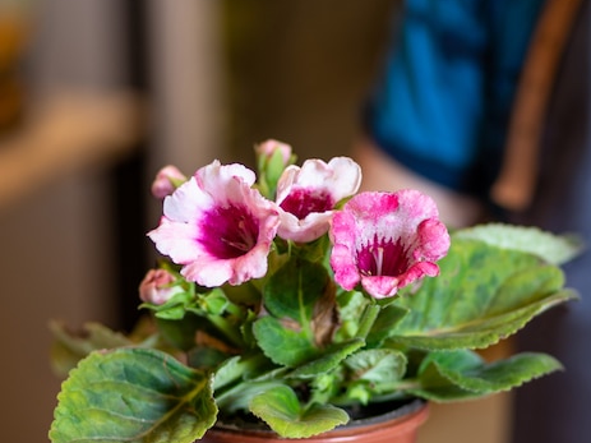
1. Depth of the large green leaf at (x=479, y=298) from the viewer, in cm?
About 108.1 centimeters.
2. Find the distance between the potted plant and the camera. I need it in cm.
About 99.9 centimeters.
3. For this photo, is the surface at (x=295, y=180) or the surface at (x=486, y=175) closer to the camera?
The surface at (x=295, y=180).
